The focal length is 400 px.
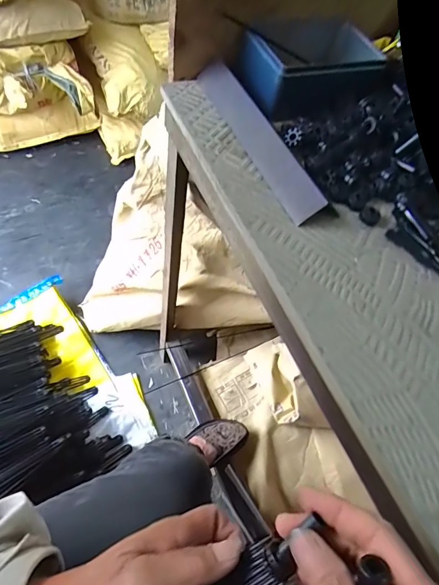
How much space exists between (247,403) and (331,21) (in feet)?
2.563

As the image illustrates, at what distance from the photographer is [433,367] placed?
12.67 inches

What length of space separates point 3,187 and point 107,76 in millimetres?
553

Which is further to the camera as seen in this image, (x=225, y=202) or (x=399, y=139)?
(x=399, y=139)

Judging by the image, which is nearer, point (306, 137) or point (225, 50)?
point (306, 137)

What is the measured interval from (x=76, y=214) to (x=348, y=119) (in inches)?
47.64

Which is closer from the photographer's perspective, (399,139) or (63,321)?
(399,139)

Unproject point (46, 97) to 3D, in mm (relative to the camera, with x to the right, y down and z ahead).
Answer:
(-618, -696, 1441)

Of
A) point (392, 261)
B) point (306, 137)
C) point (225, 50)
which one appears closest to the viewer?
point (392, 261)

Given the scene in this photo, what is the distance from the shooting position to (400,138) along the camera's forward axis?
44.4 centimetres

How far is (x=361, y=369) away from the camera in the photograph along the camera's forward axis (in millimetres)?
309

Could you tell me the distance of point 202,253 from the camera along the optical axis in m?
0.777

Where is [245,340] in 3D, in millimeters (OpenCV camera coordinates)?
(74, 135, 1137)

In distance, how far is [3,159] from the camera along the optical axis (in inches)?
60.50

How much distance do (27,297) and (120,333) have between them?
0.284m

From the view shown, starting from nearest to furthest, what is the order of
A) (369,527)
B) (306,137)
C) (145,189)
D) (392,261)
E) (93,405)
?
(369,527) < (392,261) < (306,137) < (145,189) < (93,405)

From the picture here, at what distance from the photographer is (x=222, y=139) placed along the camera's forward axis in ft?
1.424

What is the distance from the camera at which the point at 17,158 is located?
154.1 cm

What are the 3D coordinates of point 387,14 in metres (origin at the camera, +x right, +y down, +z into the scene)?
(0.209, -0.346, 0.503)

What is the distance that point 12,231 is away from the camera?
4.388 ft

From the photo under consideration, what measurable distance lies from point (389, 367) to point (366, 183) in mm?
198

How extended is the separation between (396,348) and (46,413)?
0.797 metres

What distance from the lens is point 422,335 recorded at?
1.105 ft
